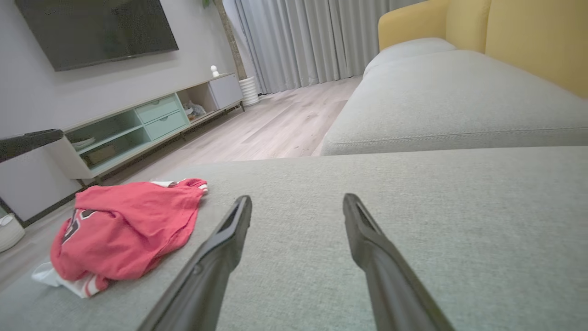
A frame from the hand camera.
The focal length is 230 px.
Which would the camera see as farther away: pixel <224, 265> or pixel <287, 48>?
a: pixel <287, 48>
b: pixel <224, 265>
a
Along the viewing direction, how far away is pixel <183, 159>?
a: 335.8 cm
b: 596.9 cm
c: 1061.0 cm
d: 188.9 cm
d
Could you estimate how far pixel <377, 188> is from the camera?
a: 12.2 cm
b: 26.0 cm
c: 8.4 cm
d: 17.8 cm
b
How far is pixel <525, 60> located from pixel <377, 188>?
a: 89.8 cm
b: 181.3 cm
a
